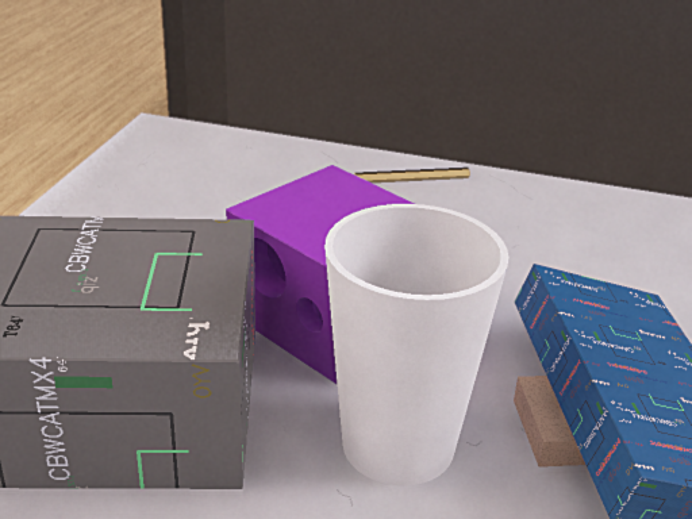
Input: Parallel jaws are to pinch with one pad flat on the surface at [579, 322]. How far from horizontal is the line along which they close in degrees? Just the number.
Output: 73
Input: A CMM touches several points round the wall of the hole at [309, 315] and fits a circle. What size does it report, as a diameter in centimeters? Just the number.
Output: 1.9
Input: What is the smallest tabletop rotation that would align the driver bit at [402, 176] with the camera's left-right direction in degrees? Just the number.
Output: 10
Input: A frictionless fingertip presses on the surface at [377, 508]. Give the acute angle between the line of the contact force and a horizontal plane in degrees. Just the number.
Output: 90
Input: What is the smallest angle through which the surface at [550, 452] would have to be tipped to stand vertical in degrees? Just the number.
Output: 0
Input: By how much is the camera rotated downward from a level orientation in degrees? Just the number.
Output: 32
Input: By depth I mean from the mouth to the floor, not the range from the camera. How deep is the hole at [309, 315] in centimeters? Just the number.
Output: 1.0
